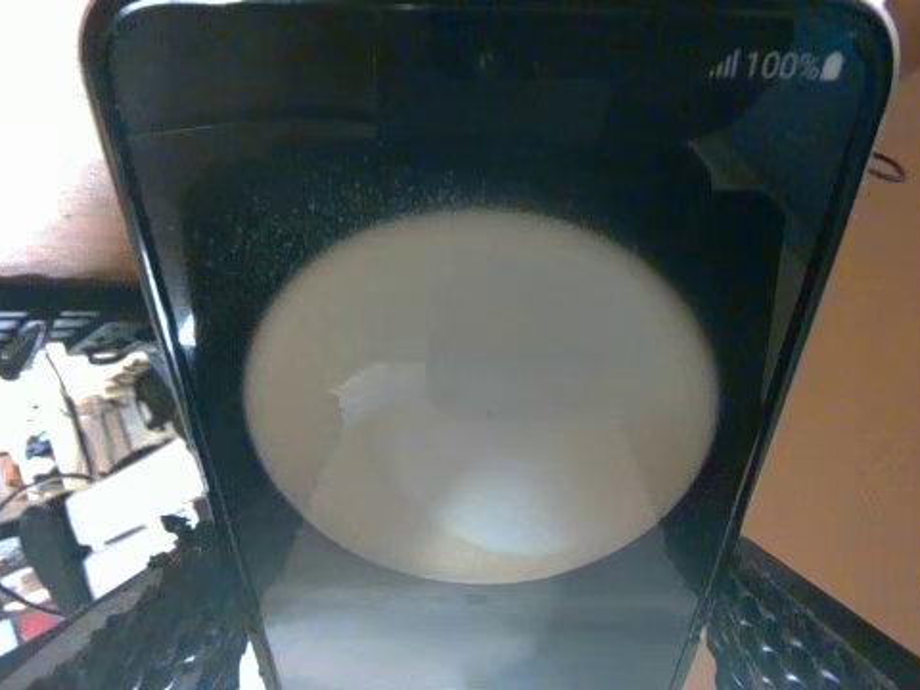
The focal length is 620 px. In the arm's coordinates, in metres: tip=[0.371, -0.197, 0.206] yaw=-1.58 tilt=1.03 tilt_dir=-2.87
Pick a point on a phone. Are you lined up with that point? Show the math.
Phone: at (489, 207)
Where the gripper would land if it went straight down: (481, 566)
Gap right in the image ≈ 0.019 m
Gap up in the image ≈ 0.040 m
Image right, in the arm's axes = (cos(yaw), sin(yaw)) = (cos(-1.58), sin(-1.58)) = (-0.009, -1.000)
Image up, in the arm's axes = (-sin(yaw), cos(yaw)) = (1.000, -0.009)
Move = gap right * image right + gap up * image up = 0.019 * (-0.009, -1.000) + 0.040 * (1.000, -0.009) = (0.040, -0.019) m
Target = tip + move = (0.371, -0.197) + (0.040, -0.019) = (0.411, -0.216) m
Length of the move = sqrt(0.040^2 + (-0.019)^2) = 0.044 m
Lined up (within 0.02 m)? 0.044 >= 0.02, so no
